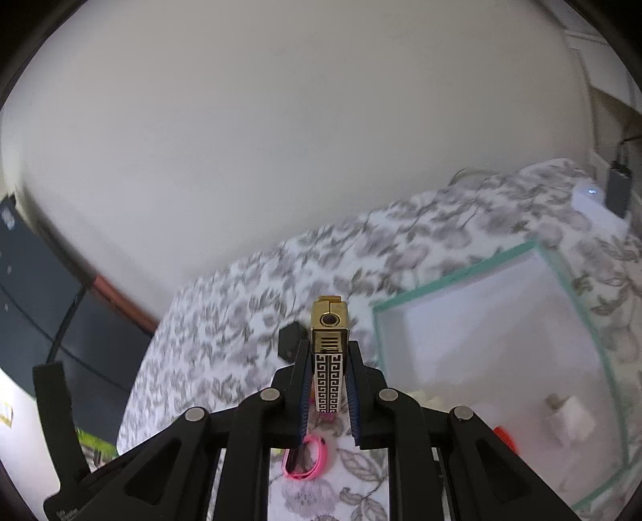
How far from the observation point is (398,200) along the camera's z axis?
0.476m

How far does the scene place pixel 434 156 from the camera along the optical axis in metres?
0.391

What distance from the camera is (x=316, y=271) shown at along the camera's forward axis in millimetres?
451

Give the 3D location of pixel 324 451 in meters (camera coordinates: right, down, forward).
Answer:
(-0.002, 0.192, 0.233)

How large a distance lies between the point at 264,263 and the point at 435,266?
1.308 feet

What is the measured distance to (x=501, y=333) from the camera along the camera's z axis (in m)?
0.212

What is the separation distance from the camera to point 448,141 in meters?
0.361

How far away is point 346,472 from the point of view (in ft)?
0.683

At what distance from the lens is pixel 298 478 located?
216mm

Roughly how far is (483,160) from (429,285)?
314 mm

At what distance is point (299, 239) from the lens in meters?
0.558

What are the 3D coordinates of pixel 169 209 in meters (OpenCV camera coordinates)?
(-0.470, -0.222, 0.612)

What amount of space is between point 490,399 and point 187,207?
2.504ft

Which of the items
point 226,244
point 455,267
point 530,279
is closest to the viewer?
point 530,279

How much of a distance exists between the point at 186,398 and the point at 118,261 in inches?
37.89

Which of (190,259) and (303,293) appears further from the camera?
(190,259)

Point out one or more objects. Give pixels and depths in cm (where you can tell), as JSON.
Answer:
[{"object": "red bottle", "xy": [504, 435]}, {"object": "white plug", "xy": [568, 417]}, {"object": "gold lighter", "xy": [330, 321], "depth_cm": 10.6}]

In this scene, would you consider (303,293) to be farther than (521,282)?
Yes
